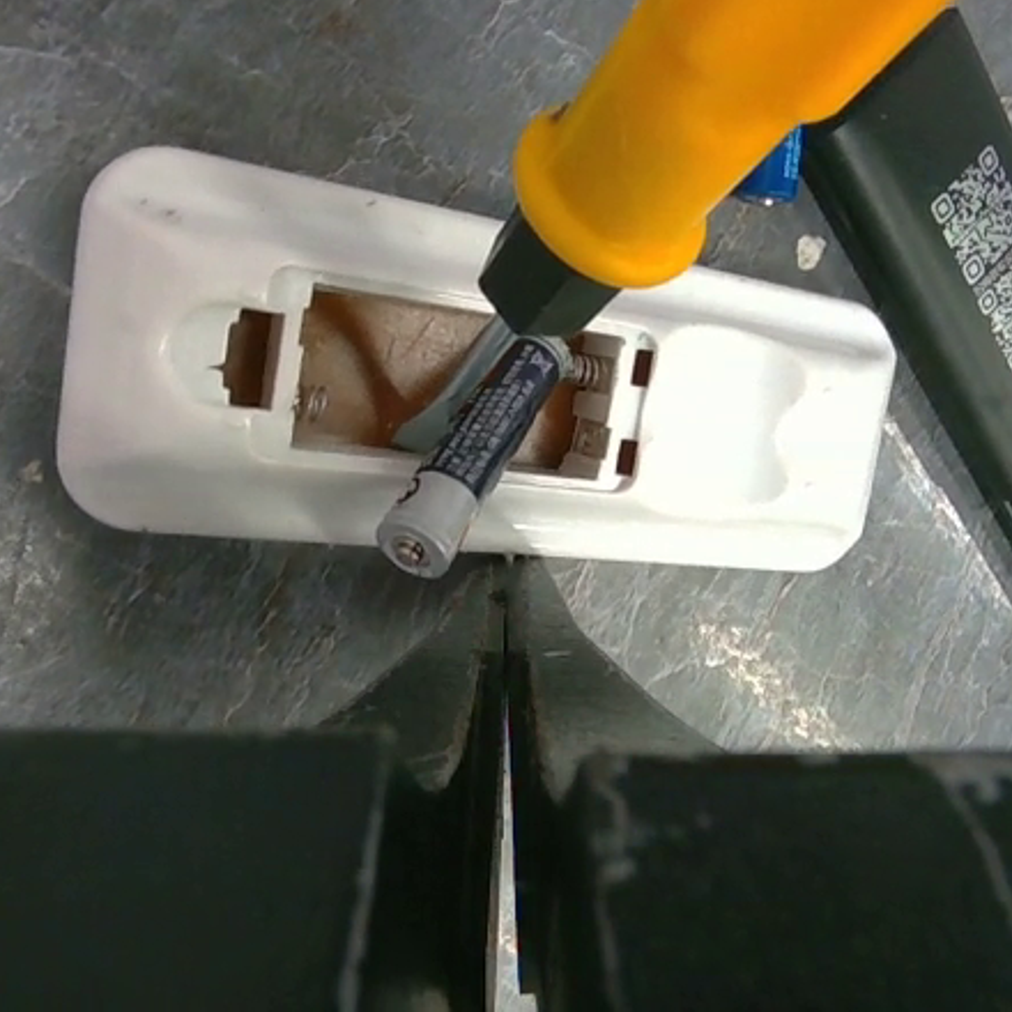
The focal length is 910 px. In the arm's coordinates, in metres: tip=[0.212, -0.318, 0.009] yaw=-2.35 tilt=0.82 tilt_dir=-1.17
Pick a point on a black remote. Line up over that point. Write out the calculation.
Black remote: pixel (987, 300)
Going straight down, the gripper lands at: (495, 574)
Gap right in the image ≈ 0.093 m
Gap up in the image ≈ 0.045 m
Image right, in the arm's axes = (cos(yaw), sin(yaw)) = (cos(-2.35), sin(-2.35)) = (-0.703, -0.711)
Image up, in the arm's axes = (-sin(yaw), cos(yaw)) = (0.711, -0.703)
Move = gap right * image right + gap up * image up = 0.093 * (-0.703, -0.711) + 0.045 * (0.711, -0.703) = (-0.033, -0.098) m
Target = tip + move = (0.212, -0.318) + (-0.033, -0.098) = (0.179, -0.416) m
Length of the move = sqrt((-0.033)^2 + (-0.098)^2) = 0.103 m
Lined up before the move (within 0.02 m)? 0.103 >= 0.02, so no
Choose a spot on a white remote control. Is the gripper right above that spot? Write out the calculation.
White remote control: pixel (757, 426)
Going straight down, the gripper lands at: (495, 574)
Gap right in the image ≈ 0.036 m
Gap up in the image ≈ 0.025 m
Image right, in the arm's axes = (cos(yaw), sin(yaw)) = (cos(-2.35), sin(-2.35)) = (-0.703, -0.711)
Image up, in the arm's axes = (-sin(yaw), cos(yaw)) = (0.711, -0.703)
Move = gap right * image right + gap up * image up = 0.036 * (-0.703, -0.711) + 0.025 * (0.711, -0.703) = (-0.008, -0.043) m
Target = tip + move = (0.212, -0.318) + (-0.008, -0.043) = (0.204, -0.361) m
Length of the move = sqrt((-0.008)^2 + (-0.043)^2) = 0.044 m
Lined up (within 0.02 m)? 0.044 >= 0.02, so no
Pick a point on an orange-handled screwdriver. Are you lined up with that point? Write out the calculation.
Orange-handled screwdriver: pixel (734, 70)
Going straight down, the gripper lands at: (495, 574)
Gap right in the image ≈ -0.016 m, after correcting for the viewing angle (in raw pixels, the point is right of the landing spot)
Gap up in the image ≈ 0.056 m
Image right, in the arm's axes = (cos(yaw), sin(yaw)) = (cos(-2.35), sin(-2.35)) = (-0.703, -0.711)
Image up, in the arm's axes = (-sin(yaw), cos(yaw)) = (0.711, -0.703)
Move = gap right * image right + gap up * image up = -0.016 * (-0.703, -0.711) + 0.056 * (0.711, -0.703) = (0.051, -0.028) m
Target = tip + move = (0.212, -0.318) + (0.051, -0.028) = (0.263, -0.346) m
Length of the move = sqrt(0.051^2 + (-0.028)^2) = 0.058 m
Lined up (within 0.02 m)? 0.058 >= 0.02, so no
